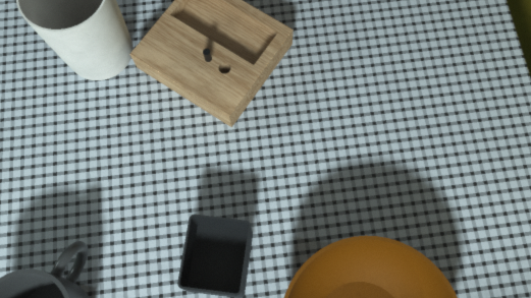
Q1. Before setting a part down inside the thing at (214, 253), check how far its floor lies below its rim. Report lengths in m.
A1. 0.04 metres.

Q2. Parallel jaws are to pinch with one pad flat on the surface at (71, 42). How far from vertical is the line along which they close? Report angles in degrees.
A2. 88°.

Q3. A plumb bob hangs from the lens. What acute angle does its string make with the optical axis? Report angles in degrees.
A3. 17°.

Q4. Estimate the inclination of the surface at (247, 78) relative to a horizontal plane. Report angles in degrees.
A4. 1°.

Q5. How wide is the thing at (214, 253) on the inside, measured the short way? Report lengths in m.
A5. 0.05 metres.

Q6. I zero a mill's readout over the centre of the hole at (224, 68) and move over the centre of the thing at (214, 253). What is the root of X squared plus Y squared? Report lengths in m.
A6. 0.19 metres.

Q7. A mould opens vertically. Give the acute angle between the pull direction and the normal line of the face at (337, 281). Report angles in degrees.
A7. 41°.

